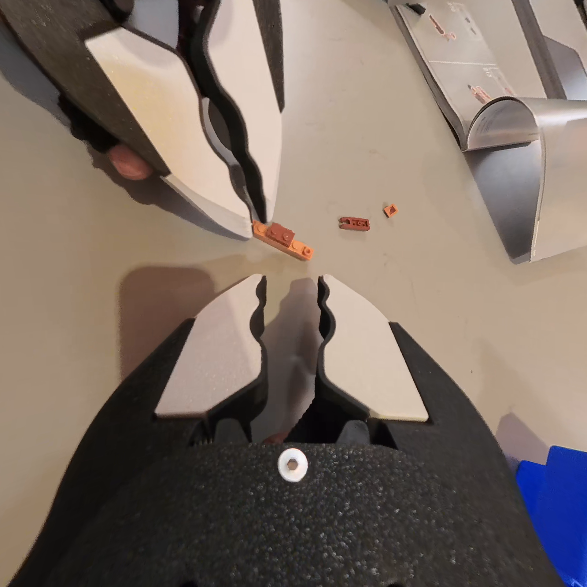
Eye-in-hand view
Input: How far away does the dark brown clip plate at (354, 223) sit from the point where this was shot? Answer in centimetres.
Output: 18.1 cm
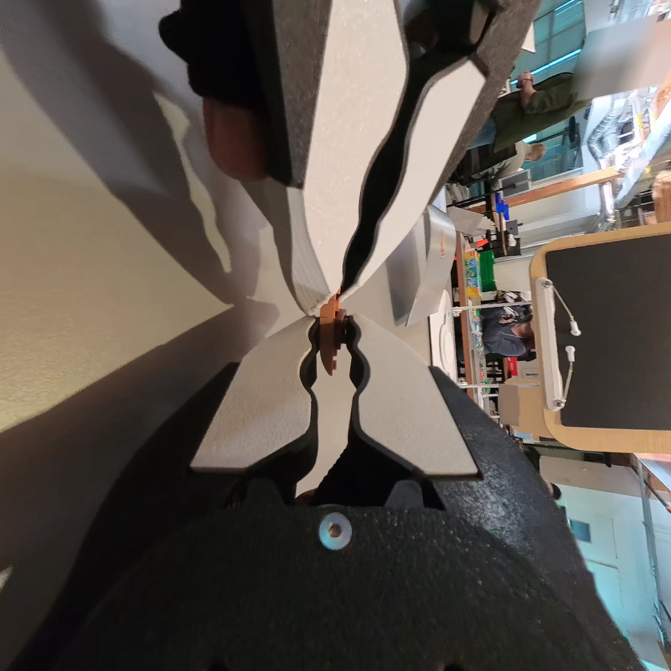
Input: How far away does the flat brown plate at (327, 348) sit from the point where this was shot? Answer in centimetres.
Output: 12.7 cm
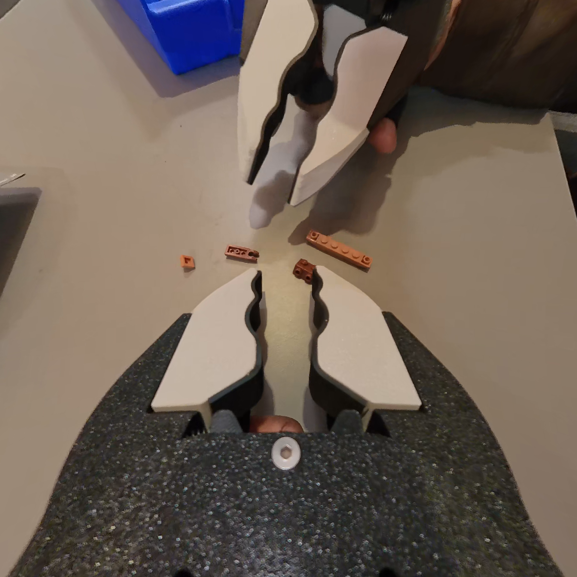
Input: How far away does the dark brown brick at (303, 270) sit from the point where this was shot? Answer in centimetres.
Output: 16.2 cm
